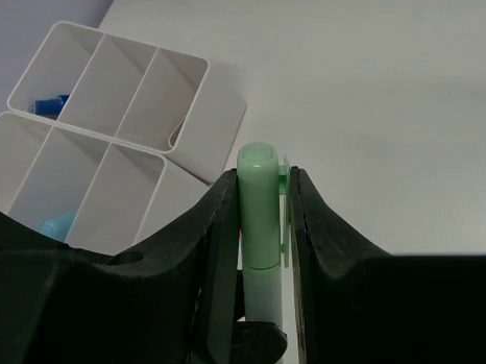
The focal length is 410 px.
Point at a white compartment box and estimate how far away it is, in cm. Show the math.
Position in the image: (164, 101)
Endpoints: (33, 58), (235, 131)
Span in the image = √((235 - 33)² + (131 - 58)²) = 215 px
Actual span ≈ 19.3 cm
Distance = focal length × actual span / span in the image = 410 × 19.3 / 215 = 36.8 cm
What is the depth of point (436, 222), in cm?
28.5
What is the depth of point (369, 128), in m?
0.342
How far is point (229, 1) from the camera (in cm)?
50.6
